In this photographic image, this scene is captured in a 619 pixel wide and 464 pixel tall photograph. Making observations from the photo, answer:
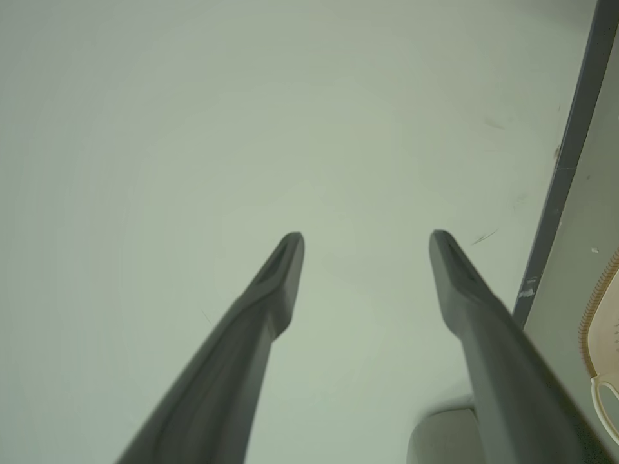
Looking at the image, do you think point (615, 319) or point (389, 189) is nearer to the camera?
point (615, 319)

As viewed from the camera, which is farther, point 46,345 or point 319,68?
point 46,345

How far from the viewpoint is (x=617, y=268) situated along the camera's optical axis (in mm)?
329

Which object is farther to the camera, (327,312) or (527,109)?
(327,312)

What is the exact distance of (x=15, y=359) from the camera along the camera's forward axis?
0.82 metres

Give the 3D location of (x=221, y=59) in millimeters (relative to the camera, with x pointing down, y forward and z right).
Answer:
(-244, 464, -122)

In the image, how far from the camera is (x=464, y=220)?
2.096 feet

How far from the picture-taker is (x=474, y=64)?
462 mm

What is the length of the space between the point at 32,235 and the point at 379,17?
698mm

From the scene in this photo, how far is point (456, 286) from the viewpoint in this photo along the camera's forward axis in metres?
0.08

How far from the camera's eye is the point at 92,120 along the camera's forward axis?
0.52m

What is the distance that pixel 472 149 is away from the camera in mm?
546

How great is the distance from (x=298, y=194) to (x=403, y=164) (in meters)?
0.20

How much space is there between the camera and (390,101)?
496mm

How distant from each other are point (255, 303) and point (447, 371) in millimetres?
1114

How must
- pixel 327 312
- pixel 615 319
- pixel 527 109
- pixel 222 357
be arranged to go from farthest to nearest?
pixel 327 312 → pixel 527 109 → pixel 615 319 → pixel 222 357

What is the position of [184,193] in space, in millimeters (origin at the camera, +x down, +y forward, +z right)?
(-68, 594, -217)

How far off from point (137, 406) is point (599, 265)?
3.849ft

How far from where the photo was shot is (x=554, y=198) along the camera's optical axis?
60.2cm

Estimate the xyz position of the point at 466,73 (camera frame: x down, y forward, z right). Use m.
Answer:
(-0.251, 0.470, 0.246)

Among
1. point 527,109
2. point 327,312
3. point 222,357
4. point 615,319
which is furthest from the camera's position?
point 327,312

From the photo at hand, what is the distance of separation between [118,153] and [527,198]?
30.01 inches

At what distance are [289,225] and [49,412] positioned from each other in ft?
3.01
